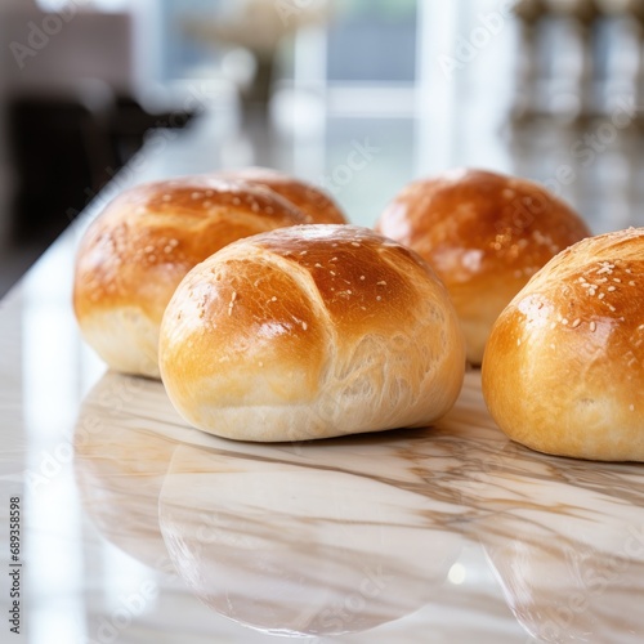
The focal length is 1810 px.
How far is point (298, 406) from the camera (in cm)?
60.1
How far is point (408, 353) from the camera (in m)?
0.610
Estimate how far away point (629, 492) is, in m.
0.578
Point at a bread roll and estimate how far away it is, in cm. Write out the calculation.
Pixel: (312, 338)
Endpoints: (160, 343), (459, 332)
Apparent size = √((459 − 160)² + (343 − 332)²) = 299 px
True size ≈ 10.0 cm
Depth = focal length × true size / apparent size = 1810 × 10.0 / 299 = 60.5 cm
